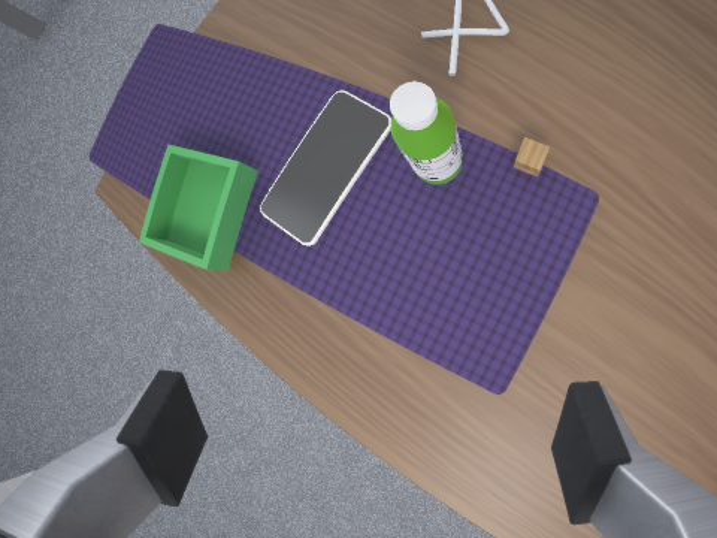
How much space is there between your fingertips and the spot at pixel [472, 375]? -> Around 33 centimeters.
Is the bottle at [426, 133] positioned less than 10 centimeters from the arm's fingertips? Write 1 for yes and 0 for no. -> 0
Tell me which way, left or right, the TCP should go for the spot at pixel [490, 124]. -> Right.
Sideways, where's the block at [531, 157] compared to the fingertips? -> 11 centimeters right.
does the gripper's pointing line pass within 4 centimeters of the phone at [324, 166]
Write 1 for yes and 0 for no. -> 0
My fingers vs the tray at [196, 206]: how far apart, left to right? -> 24 centimeters left.
fingers to the spot at pixel [713, 375] how far -> Around 41 centimeters.
How far is it, along the gripper's heading, from the fingertips to the tray at [196, 206]? -> Around 36 centimeters.
